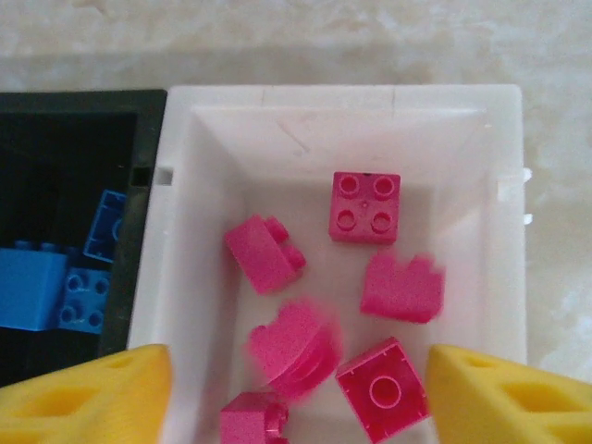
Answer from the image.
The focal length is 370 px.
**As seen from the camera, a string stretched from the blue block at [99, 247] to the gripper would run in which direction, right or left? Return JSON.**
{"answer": "right"}

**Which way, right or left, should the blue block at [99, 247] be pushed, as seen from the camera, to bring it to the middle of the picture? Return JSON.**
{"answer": "right"}

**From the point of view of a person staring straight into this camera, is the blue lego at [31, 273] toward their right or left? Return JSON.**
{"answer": "right"}

